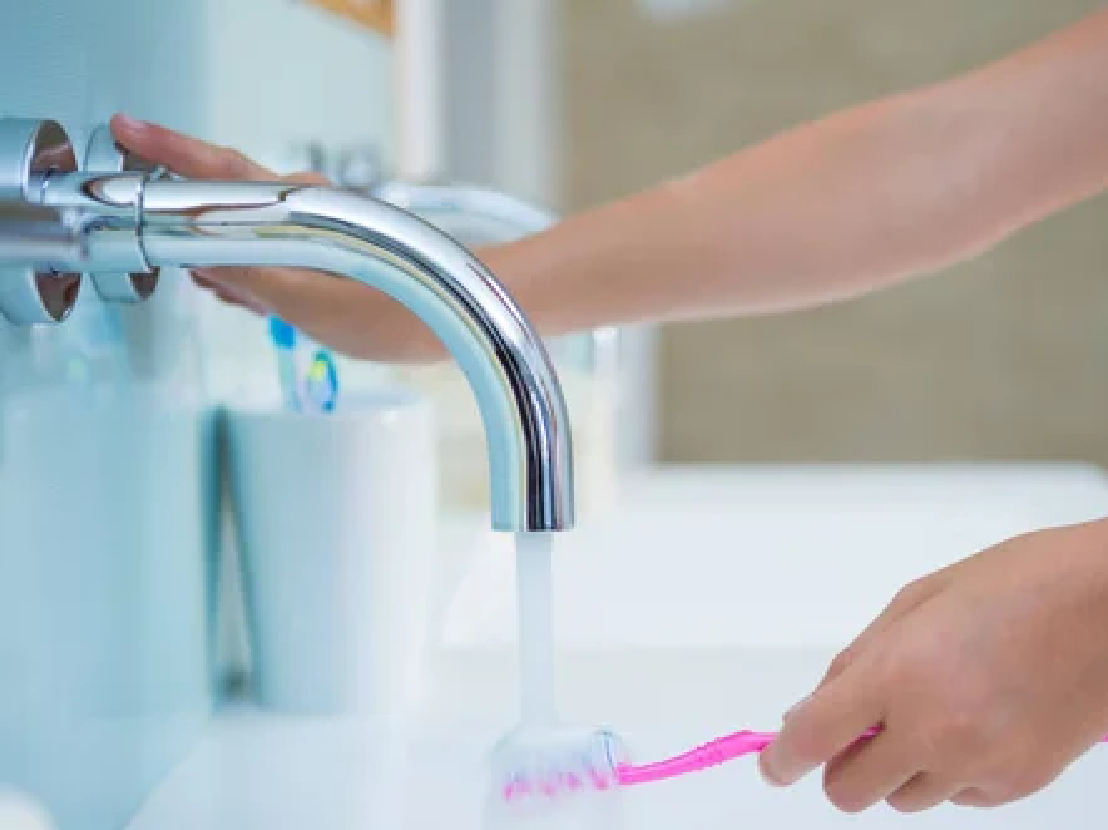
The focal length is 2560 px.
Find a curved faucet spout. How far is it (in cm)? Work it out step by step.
Pixel: (389, 272)
Edges: (83, 181), (570, 442)
Apparent span = √((570 - 83)² + (442 - 181)²) = 553 px
Actual span ≈ 14.3 cm
Depth = focal length × actual span / apparent span = 2560 × 14.3 / 553 = 66.2 cm
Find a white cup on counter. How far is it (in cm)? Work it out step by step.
Pixel: (337, 550)
Edges: (337, 713), (342, 397)
Apparent span = √((342 - 337)² + (713 - 397)²) = 316 px
Actual span ≈ 10.8 cm
Depth = focal length × actual span / apparent span = 2560 × 10.8 / 316 = 87.5 cm
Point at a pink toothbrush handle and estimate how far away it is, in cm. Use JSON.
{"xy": [713, 758], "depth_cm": 71.3}
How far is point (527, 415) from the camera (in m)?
0.66
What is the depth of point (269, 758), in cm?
85.6
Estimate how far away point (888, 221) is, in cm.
93.5
